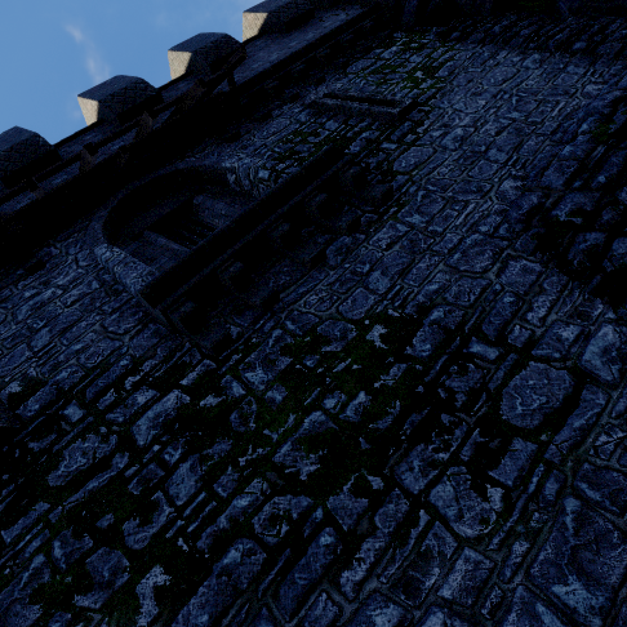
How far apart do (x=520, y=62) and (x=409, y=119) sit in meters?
3.11

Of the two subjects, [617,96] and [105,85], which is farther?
[105,85]

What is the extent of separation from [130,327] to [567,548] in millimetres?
5605

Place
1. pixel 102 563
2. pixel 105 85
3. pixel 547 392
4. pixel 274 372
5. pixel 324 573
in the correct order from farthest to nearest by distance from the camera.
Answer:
pixel 105 85 > pixel 274 372 > pixel 547 392 > pixel 102 563 > pixel 324 573

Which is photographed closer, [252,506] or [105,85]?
[252,506]

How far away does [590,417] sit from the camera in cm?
398

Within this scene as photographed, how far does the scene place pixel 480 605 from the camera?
10.0 feet

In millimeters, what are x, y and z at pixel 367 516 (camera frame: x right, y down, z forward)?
(481, 1851, 3611)

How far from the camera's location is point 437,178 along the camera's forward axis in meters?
7.18

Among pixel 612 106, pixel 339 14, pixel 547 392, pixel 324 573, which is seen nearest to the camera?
pixel 324 573

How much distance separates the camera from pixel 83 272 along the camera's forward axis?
6981 millimetres

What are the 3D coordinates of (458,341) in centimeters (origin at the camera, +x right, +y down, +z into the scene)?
(165, 34, 482)

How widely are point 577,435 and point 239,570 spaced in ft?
10.9

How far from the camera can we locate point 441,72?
33.1ft

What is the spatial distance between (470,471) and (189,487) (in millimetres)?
2758

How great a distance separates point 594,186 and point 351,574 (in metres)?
5.78

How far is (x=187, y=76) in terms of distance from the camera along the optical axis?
11.9 meters

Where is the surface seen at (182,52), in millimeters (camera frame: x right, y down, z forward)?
(-3611, -7055, 11815)

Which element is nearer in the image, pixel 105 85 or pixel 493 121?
pixel 493 121

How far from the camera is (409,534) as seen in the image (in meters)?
3.46

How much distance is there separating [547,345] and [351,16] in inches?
487

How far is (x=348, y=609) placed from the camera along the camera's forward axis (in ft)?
10.3

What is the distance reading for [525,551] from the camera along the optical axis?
3.27 metres
